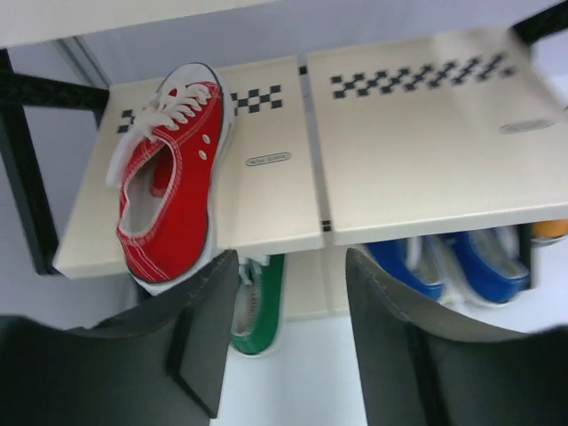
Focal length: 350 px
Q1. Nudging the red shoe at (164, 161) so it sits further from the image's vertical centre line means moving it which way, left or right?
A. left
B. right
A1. A.

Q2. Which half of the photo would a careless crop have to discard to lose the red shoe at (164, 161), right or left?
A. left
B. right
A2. A.

